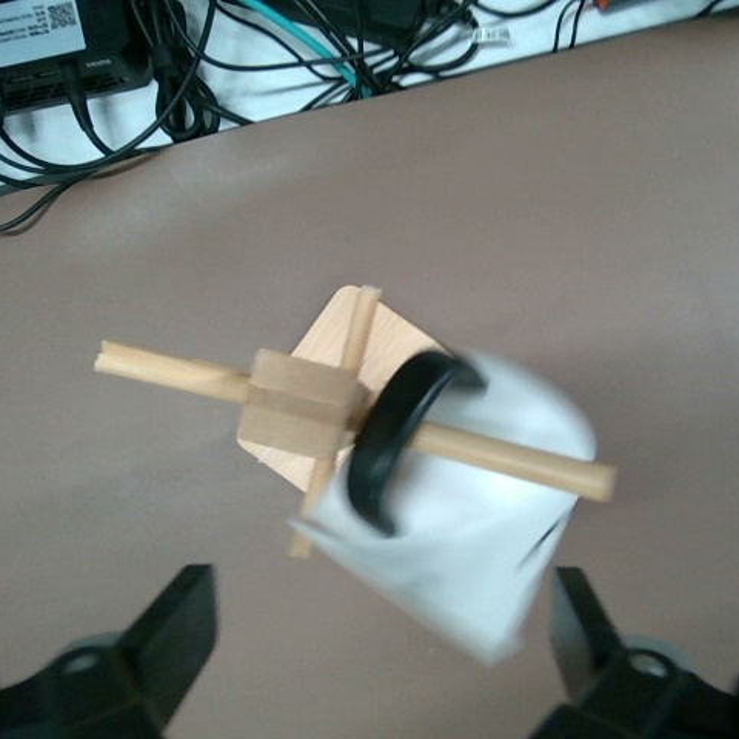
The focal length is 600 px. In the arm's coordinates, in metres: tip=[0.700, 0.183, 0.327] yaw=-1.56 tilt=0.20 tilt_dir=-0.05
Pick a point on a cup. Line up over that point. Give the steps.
Cup: pixel (465, 539)
Going straight down, the gripper lands at: (392, 563)
Error right in the picture ~ 0.026 m
Error up in the picture ~ 0.010 m
Picture right, in the arm's axes = (cos(yaw), sin(yaw)) = (cos(-1.56), sin(-1.56)) = (0.011, -1.000)
Picture up, in the arm's axes = (-sin(yaw), cos(yaw)) = (1.000, 0.011)
Move = error right * picture right + error up * picture up = 0.026 * (0.011, -1.000) + 0.010 * (1.000, 0.011) = (0.010, -0.026) m
Goal = tip + move = (0.700, 0.183) + (0.010, -0.026) = (0.710, 0.157) m
Length of the move = sqrt(0.010**2 + (-0.026)**2) = 0.028 m
Lined up before the move (within 0.02 m)? 0.028 >= 0.02, so no
